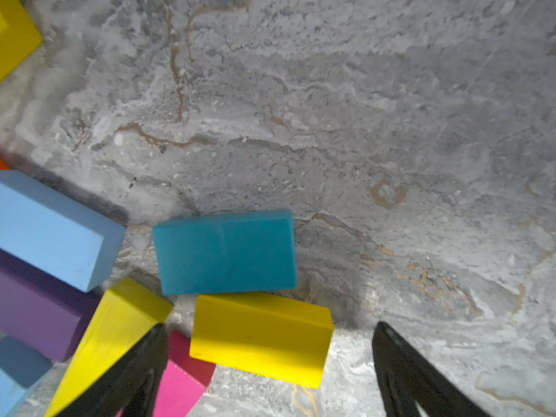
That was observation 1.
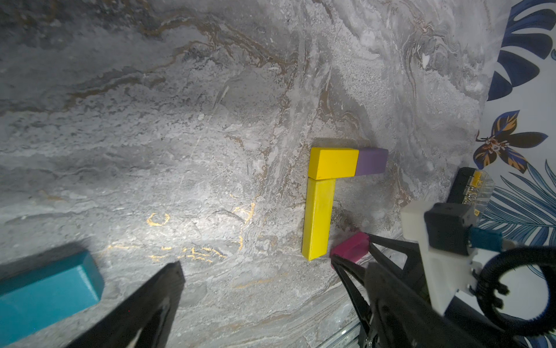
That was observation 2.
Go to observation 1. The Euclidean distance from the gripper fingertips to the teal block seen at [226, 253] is 0.037 m.
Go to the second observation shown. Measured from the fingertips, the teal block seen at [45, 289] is 0.131 m away.
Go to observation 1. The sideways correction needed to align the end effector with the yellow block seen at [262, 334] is 0.005 m left.
